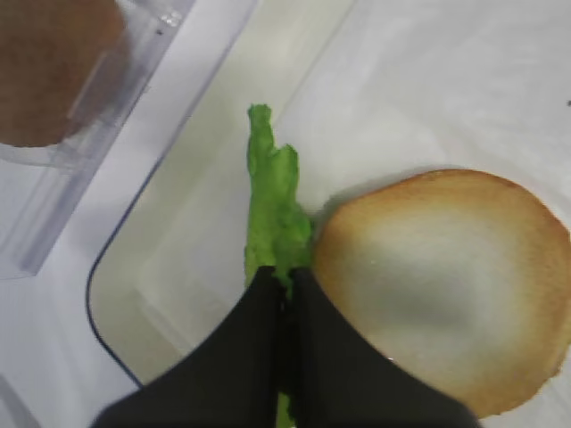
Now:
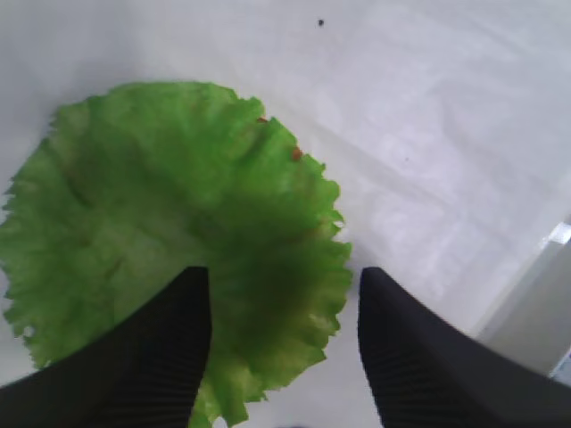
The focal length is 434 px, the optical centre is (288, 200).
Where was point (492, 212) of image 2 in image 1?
out of view
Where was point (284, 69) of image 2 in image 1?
[526, 140]
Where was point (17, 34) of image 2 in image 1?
[290, 112]
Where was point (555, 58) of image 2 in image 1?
out of view
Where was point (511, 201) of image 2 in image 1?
out of view
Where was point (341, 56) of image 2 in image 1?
out of view
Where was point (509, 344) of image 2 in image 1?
out of view
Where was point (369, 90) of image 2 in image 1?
out of view
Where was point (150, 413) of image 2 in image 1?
on the gripper
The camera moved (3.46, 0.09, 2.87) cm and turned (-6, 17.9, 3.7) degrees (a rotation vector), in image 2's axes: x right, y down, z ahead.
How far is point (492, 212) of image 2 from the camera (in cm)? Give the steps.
Match in image 1: out of view, so can't triangulate
Estimated depth ≈ 15.4 cm
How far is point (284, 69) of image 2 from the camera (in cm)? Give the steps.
Match in image 1: (526, 140)
Lens distortion: small
Without the rotation = (526, 140) rotated by (6, -17.9, -3.7) degrees = (369, 92)
Disparity in x = 369 − 284 = 85 px
Pixels from centre = 369 − 288 = 81 px
Depth = (focal length × move right − pixels from centre × move ahead) ÷ disparity = (434 × 3.46 − 81 × 2.87) ÷ 85 = (1501.64 − 232.47) ÷ 85 = 1269.17 ÷ 85 = 14.9 cm
